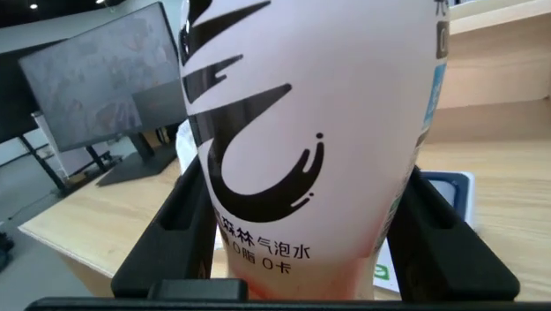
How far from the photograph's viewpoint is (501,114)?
1.557 feet

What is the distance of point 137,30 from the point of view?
2.328 ft

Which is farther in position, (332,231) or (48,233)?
(48,233)

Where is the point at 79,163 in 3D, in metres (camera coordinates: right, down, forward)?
(-0.826, 0.032, 1.206)

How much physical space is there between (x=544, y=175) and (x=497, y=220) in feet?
0.310

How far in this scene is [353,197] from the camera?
69 millimetres

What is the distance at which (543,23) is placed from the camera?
0.416 m

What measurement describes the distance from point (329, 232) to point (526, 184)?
15.31 inches

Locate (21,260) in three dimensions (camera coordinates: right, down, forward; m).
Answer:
(-2.378, 0.980, 2.685)

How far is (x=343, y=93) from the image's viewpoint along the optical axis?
5.7cm

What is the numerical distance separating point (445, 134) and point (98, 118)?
86.3cm

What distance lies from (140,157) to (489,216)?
892 mm

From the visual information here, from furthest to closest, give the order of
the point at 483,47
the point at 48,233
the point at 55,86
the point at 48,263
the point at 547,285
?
the point at 48,263 > the point at 55,86 > the point at 48,233 > the point at 483,47 > the point at 547,285

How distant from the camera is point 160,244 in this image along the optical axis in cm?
7.6

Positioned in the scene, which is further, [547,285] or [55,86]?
[55,86]

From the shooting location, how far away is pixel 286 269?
3.18 inches

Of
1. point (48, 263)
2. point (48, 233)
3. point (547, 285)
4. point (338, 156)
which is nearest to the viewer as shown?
point (338, 156)

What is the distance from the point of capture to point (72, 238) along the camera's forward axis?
0.611 metres

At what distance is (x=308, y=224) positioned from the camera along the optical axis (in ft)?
0.236

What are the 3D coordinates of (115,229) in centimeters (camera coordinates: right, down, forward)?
(-32.8, 15.1, 58.6)

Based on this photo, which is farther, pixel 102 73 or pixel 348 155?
pixel 102 73

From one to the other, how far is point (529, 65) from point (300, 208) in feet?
1.880

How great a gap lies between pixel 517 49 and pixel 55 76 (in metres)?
1.065
